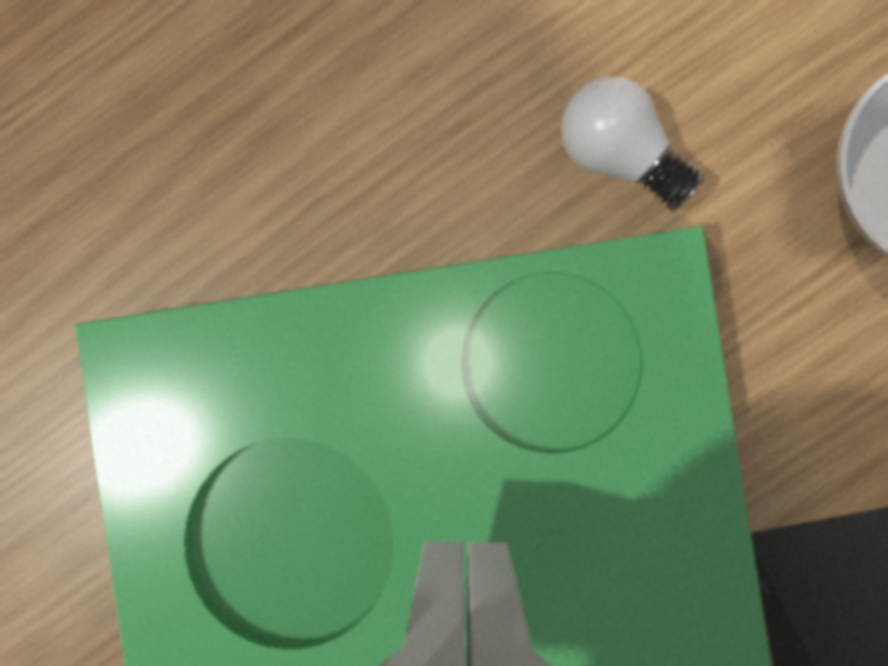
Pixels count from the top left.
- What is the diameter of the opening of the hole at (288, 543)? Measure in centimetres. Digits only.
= 5
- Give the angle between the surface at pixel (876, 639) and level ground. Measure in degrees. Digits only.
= 45
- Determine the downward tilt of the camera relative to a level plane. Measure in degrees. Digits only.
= 88
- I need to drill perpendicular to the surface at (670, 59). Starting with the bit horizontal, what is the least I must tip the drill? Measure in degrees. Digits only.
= 90
